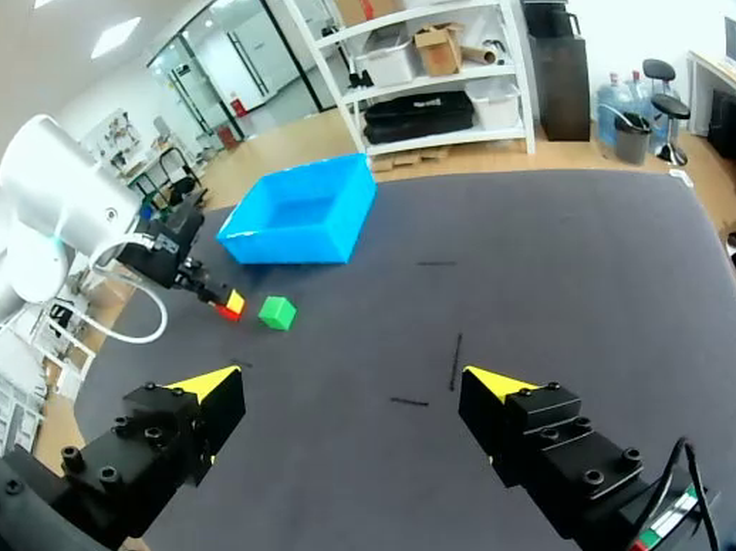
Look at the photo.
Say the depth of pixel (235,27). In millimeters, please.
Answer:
2595 mm
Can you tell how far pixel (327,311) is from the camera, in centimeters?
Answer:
36.0 cm
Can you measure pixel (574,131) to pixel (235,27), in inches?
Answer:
156.2 in
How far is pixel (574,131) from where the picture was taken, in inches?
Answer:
54.6 in
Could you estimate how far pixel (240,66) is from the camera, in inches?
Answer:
120.5 in
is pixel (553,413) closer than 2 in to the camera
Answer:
no
